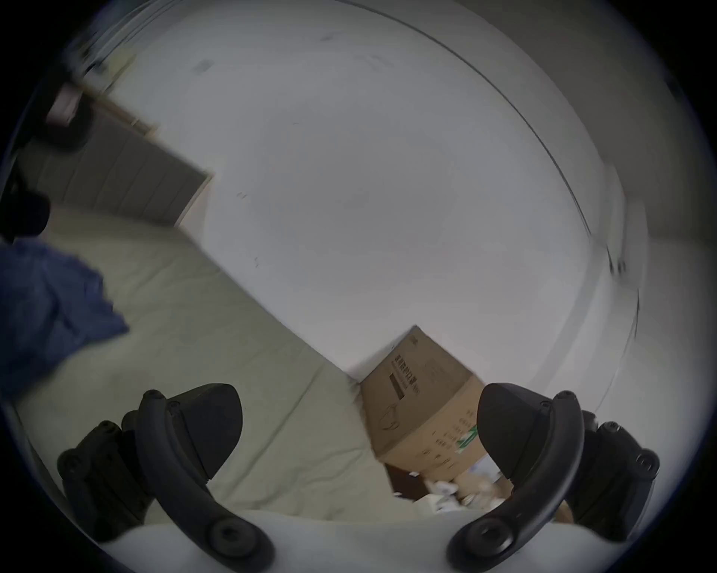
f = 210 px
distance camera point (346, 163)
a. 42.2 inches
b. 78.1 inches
a.

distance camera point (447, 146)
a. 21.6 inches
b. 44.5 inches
b.

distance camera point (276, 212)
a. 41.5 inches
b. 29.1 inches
a.

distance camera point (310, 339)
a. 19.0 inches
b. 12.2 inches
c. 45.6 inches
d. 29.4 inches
c.

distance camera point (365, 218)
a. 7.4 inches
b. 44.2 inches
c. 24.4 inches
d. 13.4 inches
b.

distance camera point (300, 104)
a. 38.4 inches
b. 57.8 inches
a.

